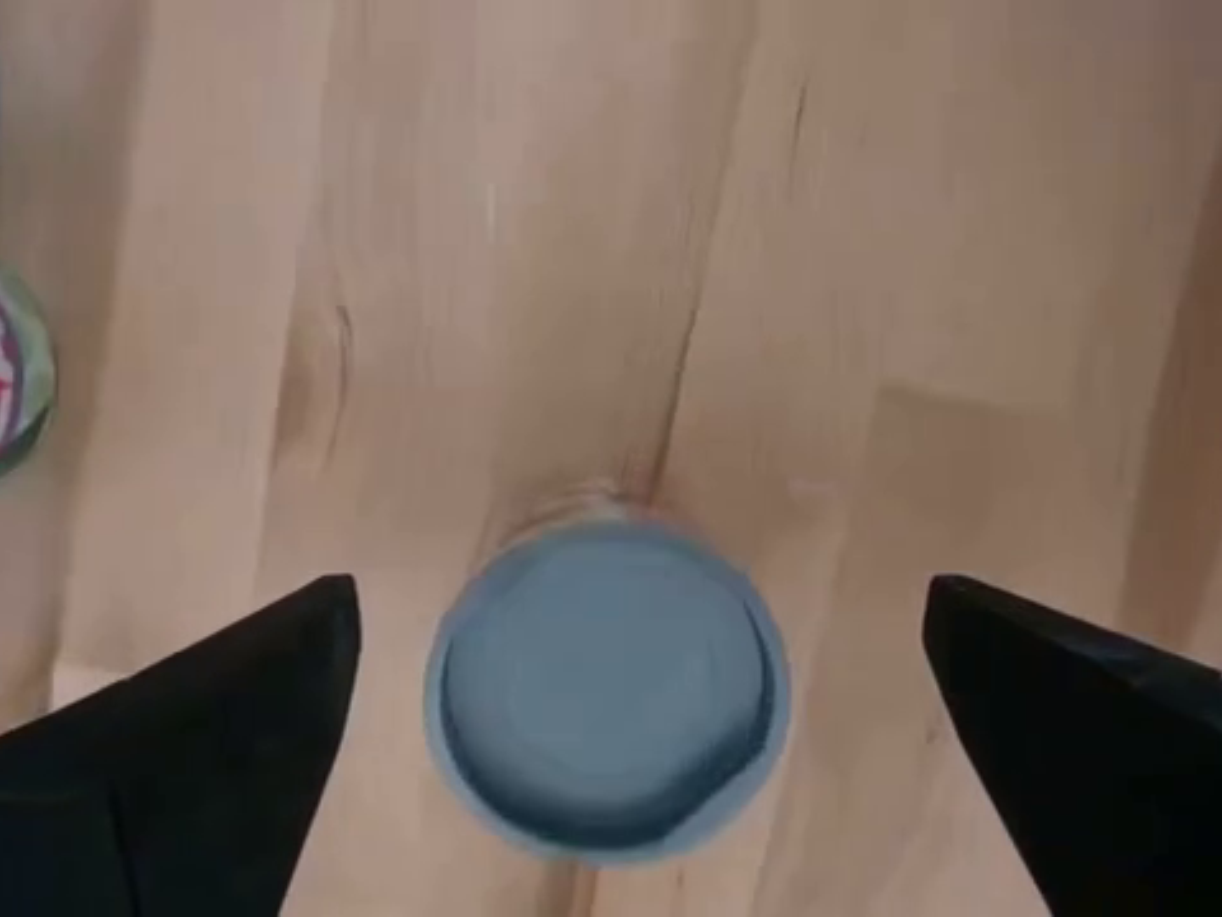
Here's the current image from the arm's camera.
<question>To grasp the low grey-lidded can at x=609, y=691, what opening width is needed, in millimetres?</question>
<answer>Looks like 61 mm.</answer>
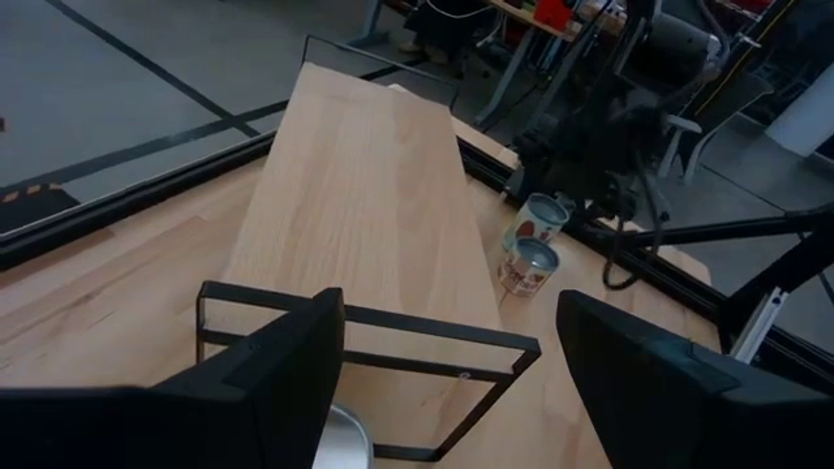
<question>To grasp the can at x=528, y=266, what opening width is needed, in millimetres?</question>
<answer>Looks like 81 mm.</answer>
